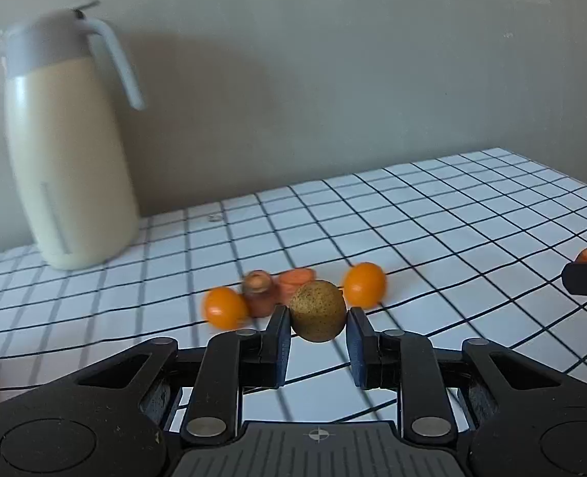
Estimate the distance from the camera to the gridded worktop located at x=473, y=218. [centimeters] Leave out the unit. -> 39
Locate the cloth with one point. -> Not in view.
